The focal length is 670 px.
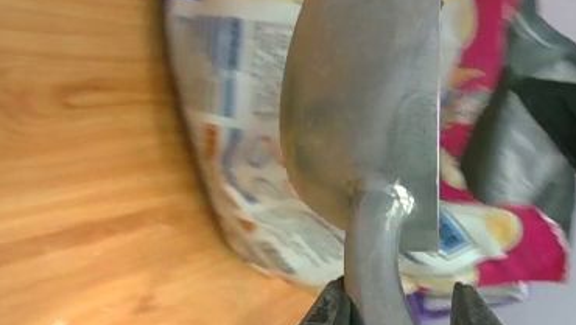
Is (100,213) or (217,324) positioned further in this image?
(217,324)

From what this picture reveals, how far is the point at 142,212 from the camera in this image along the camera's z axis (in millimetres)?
539

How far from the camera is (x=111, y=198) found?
515 mm

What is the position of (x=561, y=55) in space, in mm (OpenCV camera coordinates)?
(188, -75, 445)

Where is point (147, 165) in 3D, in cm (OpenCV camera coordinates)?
(-10.5, 0.4, 54.6)

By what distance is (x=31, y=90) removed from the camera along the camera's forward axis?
1.538 feet

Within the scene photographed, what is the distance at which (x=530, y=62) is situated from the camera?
0.448m

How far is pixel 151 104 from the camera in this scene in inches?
21.93

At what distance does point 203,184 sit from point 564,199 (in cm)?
30.5

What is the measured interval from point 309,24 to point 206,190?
442 mm

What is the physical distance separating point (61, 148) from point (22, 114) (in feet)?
0.114

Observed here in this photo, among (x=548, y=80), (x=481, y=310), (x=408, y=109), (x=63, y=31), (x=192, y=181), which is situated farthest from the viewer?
(x=192, y=181)

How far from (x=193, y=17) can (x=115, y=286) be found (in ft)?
0.669

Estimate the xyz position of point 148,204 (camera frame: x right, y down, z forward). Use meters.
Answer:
(-0.104, 0.033, 0.544)

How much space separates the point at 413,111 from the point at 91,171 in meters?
0.390

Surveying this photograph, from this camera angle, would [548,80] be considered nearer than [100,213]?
Yes

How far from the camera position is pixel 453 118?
14.83 inches

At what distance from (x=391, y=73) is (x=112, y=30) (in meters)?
0.416

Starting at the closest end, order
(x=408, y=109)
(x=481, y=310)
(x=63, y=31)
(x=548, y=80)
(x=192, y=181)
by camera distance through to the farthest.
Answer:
(x=481, y=310)
(x=408, y=109)
(x=548, y=80)
(x=63, y=31)
(x=192, y=181)

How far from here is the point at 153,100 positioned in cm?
56.0

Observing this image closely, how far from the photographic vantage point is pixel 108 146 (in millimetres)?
516

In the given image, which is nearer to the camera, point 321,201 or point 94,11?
point 321,201

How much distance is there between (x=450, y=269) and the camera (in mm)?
474
